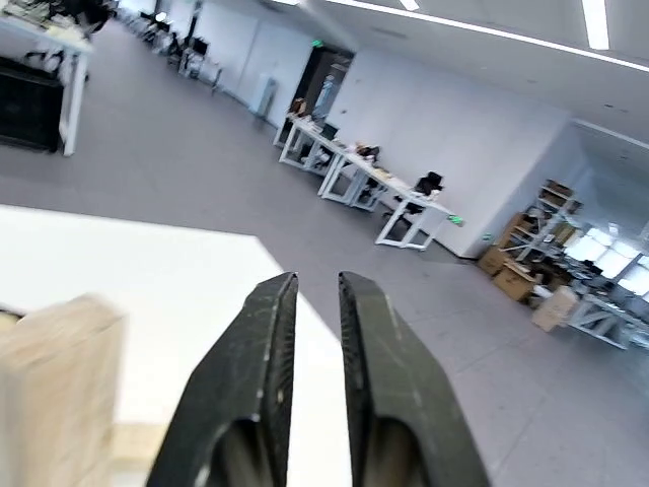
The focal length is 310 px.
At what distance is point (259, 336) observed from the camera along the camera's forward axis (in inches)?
2.61

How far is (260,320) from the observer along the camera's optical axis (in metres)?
0.071

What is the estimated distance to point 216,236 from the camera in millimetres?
650

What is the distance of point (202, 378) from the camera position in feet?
0.202

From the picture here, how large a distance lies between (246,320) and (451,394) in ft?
0.149

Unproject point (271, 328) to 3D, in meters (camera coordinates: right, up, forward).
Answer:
(-0.011, -0.014, 0.068)

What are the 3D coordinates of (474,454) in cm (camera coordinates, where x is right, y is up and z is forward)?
(2.6, -3.2, 5.1)

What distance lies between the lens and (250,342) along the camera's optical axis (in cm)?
6.5

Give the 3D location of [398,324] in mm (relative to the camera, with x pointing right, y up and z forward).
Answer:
(17, -13, 68)

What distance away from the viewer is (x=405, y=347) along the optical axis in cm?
6.3

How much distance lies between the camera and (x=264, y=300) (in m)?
0.077

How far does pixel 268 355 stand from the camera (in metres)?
0.062

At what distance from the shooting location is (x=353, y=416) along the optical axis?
0.063 metres
